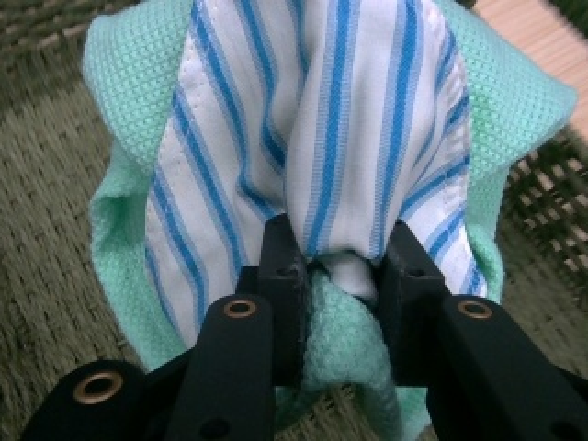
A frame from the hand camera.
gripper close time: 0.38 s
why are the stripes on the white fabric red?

They aren't red, the stripes are blue.

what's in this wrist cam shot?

A black gripper is pinching a mint green cloth and a white cloth with blue stripes above a woven surface.

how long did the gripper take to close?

It took 0.38 s to close.

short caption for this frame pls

Gripper pinching striped and green fabric

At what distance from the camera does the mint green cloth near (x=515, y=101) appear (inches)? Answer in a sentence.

The mint green cloth near (x=515, y=101) is at a depth of 4.0 inches.

